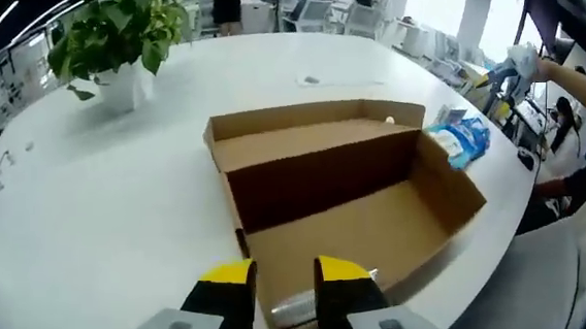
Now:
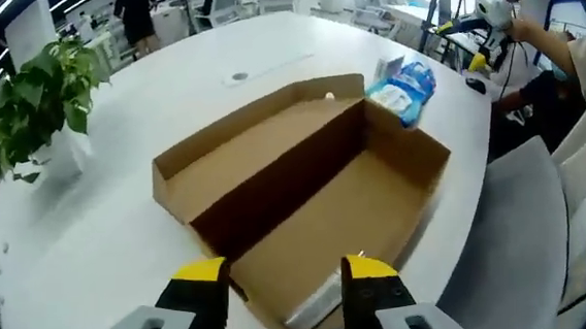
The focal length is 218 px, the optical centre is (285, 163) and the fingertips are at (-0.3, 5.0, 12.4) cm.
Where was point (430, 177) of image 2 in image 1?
[459, 221]
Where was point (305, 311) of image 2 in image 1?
[293, 307]
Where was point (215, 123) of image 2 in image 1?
[277, 108]
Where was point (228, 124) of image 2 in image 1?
[290, 112]
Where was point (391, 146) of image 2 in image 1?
[433, 185]
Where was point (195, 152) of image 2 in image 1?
[251, 126]
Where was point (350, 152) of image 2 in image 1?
[394, 176]
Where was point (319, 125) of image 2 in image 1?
[373, 136]
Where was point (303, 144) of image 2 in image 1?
[355, 147]
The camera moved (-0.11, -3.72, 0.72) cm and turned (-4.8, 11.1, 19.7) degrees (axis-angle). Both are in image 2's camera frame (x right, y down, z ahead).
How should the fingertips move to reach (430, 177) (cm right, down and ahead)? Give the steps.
Match in image 1: (459, 221)
Lens distortion: too large to triangulate
Depth ≈ 27.2 cm
Right of the camera ≈ 21.6 cm
Down from the camera ≈ 2.2 cm
From the fingertips = (right, down, depth) - fingertips = (21.6, 2.2, 27.2) - (-0.3, 5.0, 12.4) = (21.9, -2.8, 14.8) cm
Between the fingers? no
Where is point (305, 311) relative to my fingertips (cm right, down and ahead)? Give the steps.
Match in image 1: (293, 307)
Lens distortion: too large to triangulate
Depth ≈ 17.8 cm
Right of the camera ≈ 2.0 cm
Down from the camera ≈ 14.7 cm
From the fingertips = (right, down, depth) - fingertips = (2.0, 14.7, 17.8) - (-0.3, 5.0, 12.4) = (2.3, 9.7, 5.4) cm
Between the fingers? no
